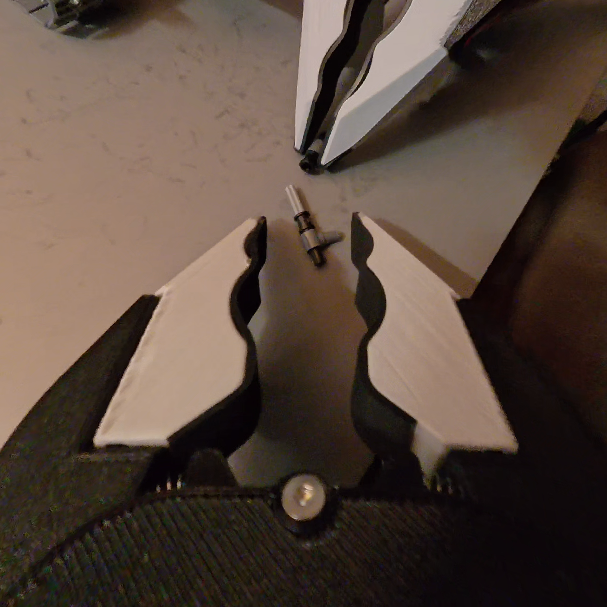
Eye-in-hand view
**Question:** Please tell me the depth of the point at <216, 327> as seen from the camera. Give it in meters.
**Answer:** approx. 0.087 m

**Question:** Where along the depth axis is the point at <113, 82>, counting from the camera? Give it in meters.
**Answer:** approx. 0.169 m

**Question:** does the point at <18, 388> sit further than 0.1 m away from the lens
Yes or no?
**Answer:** yes

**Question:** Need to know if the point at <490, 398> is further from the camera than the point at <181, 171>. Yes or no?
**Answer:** no

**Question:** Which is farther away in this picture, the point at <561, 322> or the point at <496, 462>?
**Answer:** the point at <561, 322>

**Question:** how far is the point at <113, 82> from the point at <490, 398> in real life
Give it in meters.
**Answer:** approx. 0.202 m

